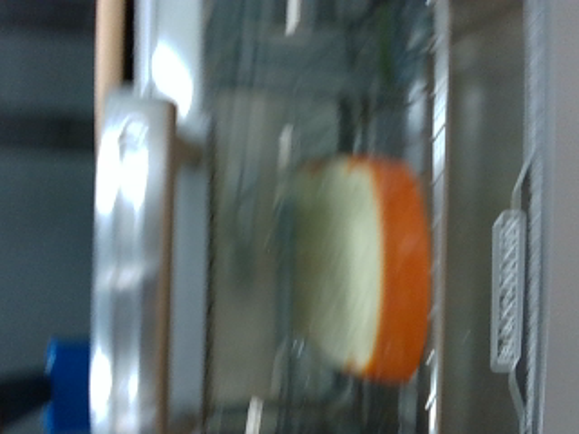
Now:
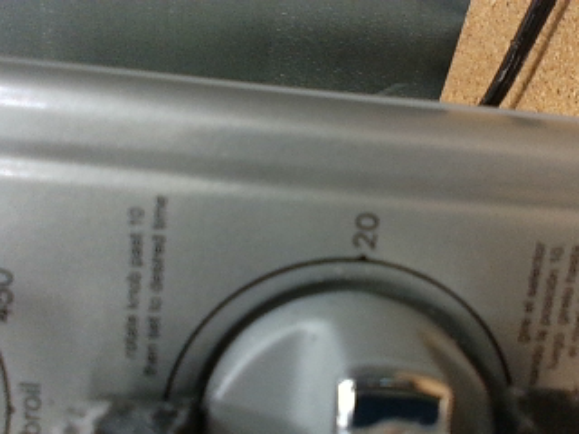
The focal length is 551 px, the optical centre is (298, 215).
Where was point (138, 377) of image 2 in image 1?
out of view
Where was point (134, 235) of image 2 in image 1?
out of view
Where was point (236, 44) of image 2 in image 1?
out of view
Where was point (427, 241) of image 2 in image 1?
out of view
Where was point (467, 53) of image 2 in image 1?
out of view
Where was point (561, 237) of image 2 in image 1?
out of view
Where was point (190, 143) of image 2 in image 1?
out of view
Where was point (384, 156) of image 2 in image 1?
out of view
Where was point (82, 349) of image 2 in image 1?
out of view
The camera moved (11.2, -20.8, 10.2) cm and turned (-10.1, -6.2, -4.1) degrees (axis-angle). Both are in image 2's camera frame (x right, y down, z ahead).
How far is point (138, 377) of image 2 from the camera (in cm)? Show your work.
Same point in image 1: out of view, so can't triangulate
Estimated depth ≈ 6.5 cm
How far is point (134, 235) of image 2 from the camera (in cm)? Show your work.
Same point in image 1: out of view, so can't triangulate
Estimated depth ≈ 6.2 cm
